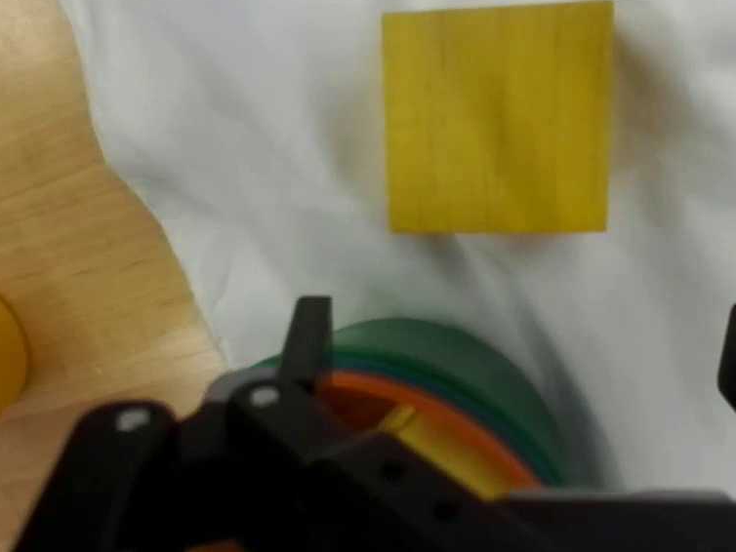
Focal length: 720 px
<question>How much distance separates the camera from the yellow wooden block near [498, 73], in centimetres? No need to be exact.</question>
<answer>16</answer>
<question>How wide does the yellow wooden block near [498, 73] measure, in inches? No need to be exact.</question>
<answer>2</answer>
